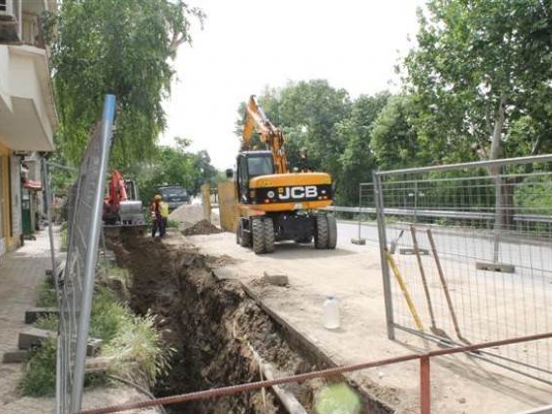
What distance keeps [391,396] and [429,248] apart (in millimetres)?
1841

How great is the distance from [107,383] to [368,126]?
31.9 metres

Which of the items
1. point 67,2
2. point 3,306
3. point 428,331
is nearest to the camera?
point 428,331

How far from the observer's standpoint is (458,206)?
555 cm

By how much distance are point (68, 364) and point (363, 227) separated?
1843 cm

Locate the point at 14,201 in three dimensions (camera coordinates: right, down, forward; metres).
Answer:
(-8.81, -0.18, 19.11)

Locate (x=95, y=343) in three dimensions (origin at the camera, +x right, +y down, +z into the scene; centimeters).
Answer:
(-177, 133, 554)

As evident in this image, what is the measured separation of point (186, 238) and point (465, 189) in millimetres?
16843

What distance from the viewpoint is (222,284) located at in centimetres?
1086

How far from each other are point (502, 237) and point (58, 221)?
26562 mm

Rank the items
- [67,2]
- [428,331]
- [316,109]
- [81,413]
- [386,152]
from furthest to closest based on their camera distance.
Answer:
[316,109] > [386,152] > [67,2] > [428,331] > [81,413]

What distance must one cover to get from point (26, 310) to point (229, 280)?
13.1 feet

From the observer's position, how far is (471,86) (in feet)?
53.3

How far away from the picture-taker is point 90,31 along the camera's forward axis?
1807 centimetres

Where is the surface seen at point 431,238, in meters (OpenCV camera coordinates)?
(1.60, 0.32, 5.82)

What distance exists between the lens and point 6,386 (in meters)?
5.04

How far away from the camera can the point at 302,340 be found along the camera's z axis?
6642 mm

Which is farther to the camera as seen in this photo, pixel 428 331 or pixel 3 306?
pixel 3 306

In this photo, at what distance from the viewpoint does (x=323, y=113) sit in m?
46.1

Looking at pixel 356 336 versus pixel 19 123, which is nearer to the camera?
pixel 356 336

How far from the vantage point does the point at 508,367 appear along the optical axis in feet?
17.2

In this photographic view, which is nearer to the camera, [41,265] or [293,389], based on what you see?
[293,389]

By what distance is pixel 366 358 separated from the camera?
5703 mm
